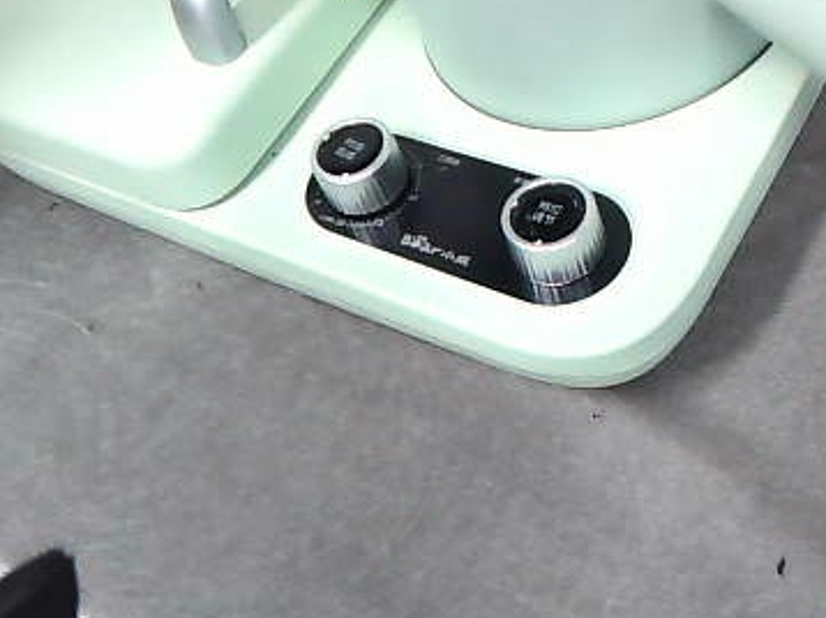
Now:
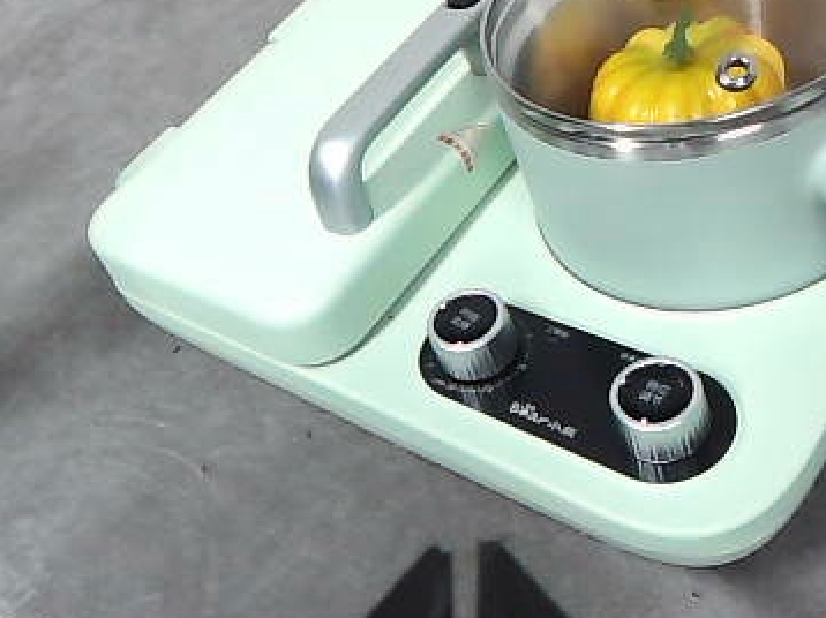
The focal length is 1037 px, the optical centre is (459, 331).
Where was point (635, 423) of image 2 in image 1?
[529, 245]
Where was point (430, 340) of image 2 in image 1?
[315, 174]
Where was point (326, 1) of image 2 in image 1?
out of view
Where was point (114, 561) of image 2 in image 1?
[2, 426]
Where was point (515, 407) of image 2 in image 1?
[407, 239]
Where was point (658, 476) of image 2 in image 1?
[555, 298]
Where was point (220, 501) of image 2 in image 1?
[110, 359]
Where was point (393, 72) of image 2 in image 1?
out of view
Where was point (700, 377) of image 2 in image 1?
[592, 195]
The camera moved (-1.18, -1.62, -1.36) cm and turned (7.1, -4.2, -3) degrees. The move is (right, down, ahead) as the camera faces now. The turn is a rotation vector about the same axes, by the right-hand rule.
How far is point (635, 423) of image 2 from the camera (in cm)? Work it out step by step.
Same point in image 1: (529, 245)
Lens distortion: small
With the camera's turn undone = (529, 245) rotated by (-7.1, 4.2, 3) degrees = (607, 379)
Disparity in y = 379 - 423 = -44 px
Pixels from centre = 379 - 331 = 48 px
Depth = (focal length * move down - pixels from centre * move ahead) / disparity = (1037 * (-1.62) - 48 * (-1.36)) / (-44) = (-1679.94 - (-65.28)) / (-44) = -1614.66 / (-44) = 36.7 cm
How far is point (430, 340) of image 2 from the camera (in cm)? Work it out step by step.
Same point in image 1: (315, 174)
Lens distortion: small
With the camera's turn undone = (315, 174) rotated by (-7.1, 4.2, 3) degrees = (398, 299)
Disparity in y = 299 - 340 = -41 px
Pixels from centre = 299 - 331 = -32 px
Depth = (focal length * move down - pixels from centre * move ahead) / disparity = (1037 * (-1.62) - (-32) * (-1.36)) / (-41) = (-1679.94 - 43.52) / (-41) = -1723.46 / (-41) = 42.0 cm
